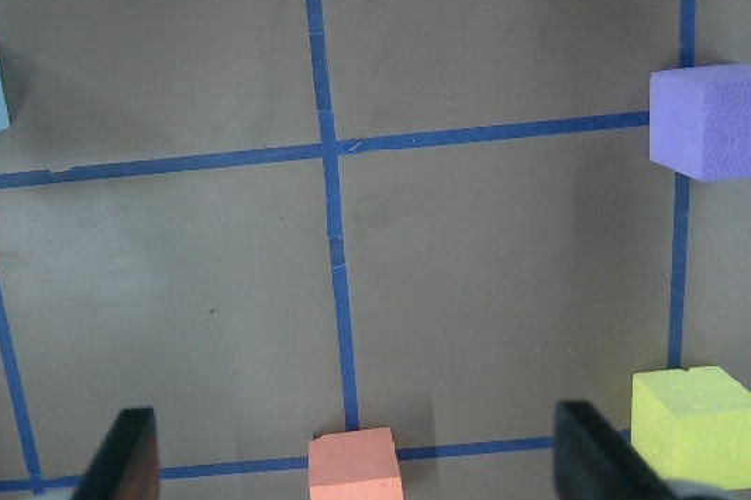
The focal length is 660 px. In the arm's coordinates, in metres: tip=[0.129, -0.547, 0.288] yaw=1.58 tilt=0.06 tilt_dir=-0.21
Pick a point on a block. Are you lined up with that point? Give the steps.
Block: pixel (354, 472)
Going straight down, the gripper lands at: (326, 197)
Error right in the picture ≈ 0.014 m
Error up in the picture ≈ -0.181 m
Picture right, in the arm's axes = (cos(yaw), sin(yaw)) = (cos(1.58), sin(1.58)) = (-0.009, 1.000)
Picture up, in the arm's axes = (-sin(yaw), cos(yaw)) = (-1.000, -0.009)
Move = error right × picture right + error up × picture up = 0.014 × (-0.009, 1.000) + (-0.181) × (-1.000, -0.009) = (0.181, 0.016) m
Goal = tip + move = (0.129, -0.547) + (0.181, 0.016) = (0.310, -0.531) m
Length of the move = √(0.181² + 0.016²) = 0.182 m
Lined up (within 0.02 m)? 0.182 ≥ 0.02, so no
